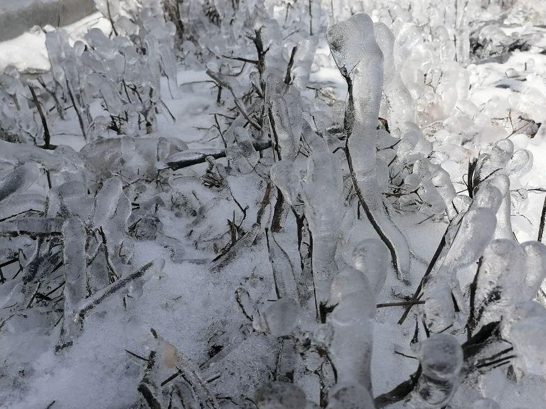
The actual length of the thick ice coating on twig at [365, 122] is close to twenty-three centimetres.
The distance from the camera to the thick ice coating on twig at [365, 122] comes out to fifty-four centimetres.
